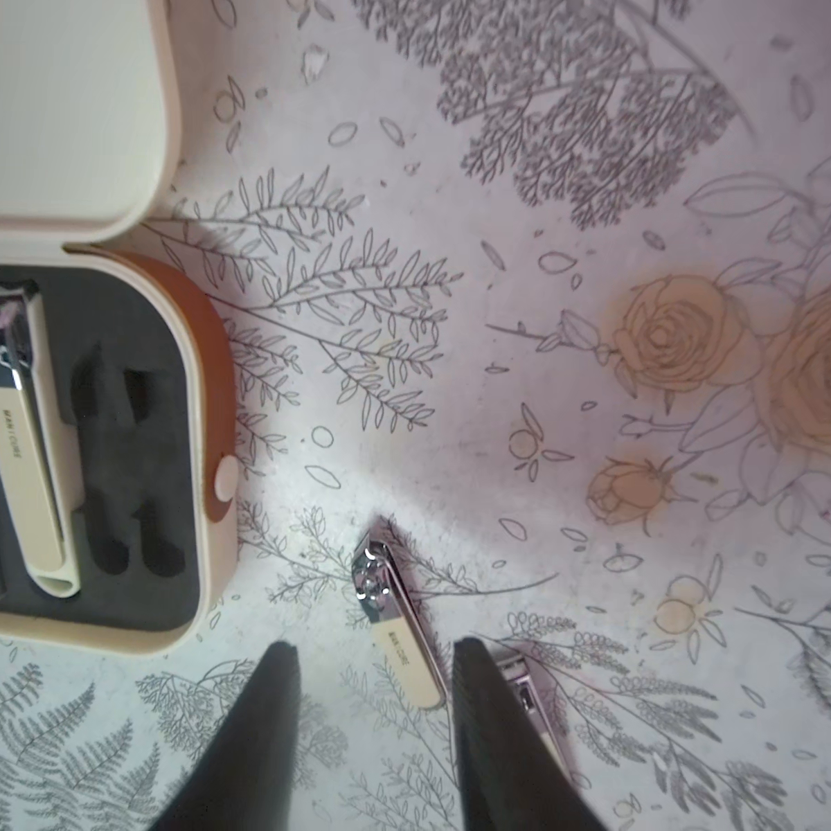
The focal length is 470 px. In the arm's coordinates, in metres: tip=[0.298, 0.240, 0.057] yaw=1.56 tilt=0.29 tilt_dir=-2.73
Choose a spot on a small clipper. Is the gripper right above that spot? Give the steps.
Small clipper: pixel (395, 631)
Going straight down, the gripper lands at: (390, 581)
Gap right in the picture ≈ 0.001 m
Gap up in the picture ≈ -0.016 m
Picture right, in the arm's axes = (cos(yaw), sin(yaw)) = (cos(1.56), sin(1.56)) = (0.011, 1.000)
Picture up, in the arm's axes = (-sin(yaw), cos(yaw)) = (-1.000, 0.011)
Move = gap right * picture right + gap up * picture up = 0.001 * (0.011, 1.000) + (-0.016) * (-1.000, 0.011) = (0.016, 0.001) m
Target = tip + move = (0.298, 0.240) + (0.016, 0.001) = (0.314, 0.241) m
Length of the move = sqrt(0.016^2 + 0.001^2) = 0.016 m
Lined up (within 0.02 m)? 0.016 < 0.02, so yes
